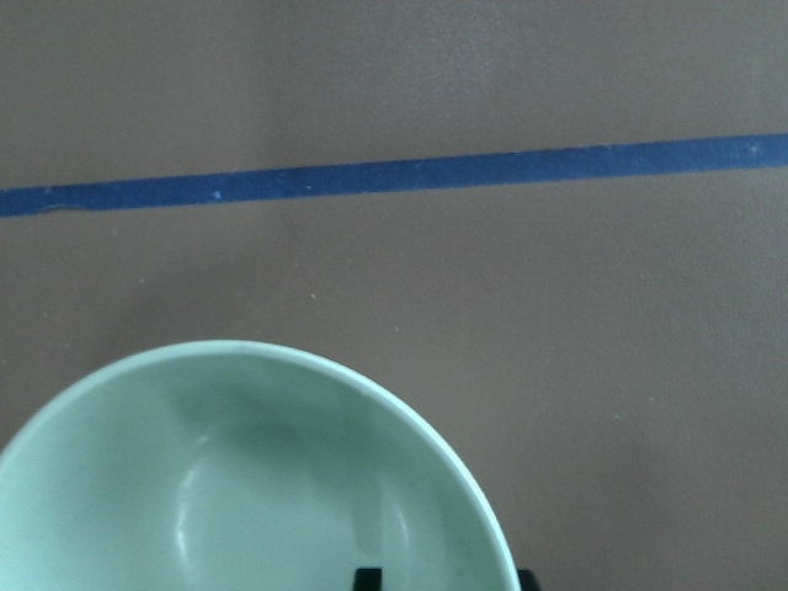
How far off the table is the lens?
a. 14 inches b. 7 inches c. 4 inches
b
